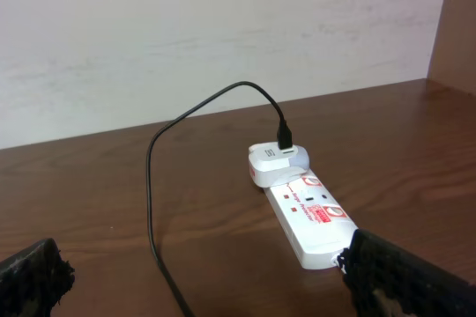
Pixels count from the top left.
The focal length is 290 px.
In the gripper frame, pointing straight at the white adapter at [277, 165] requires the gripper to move down.
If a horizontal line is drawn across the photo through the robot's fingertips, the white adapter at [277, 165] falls above it.
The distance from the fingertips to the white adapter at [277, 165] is 10 inches.
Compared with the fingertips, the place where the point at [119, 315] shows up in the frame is lower.
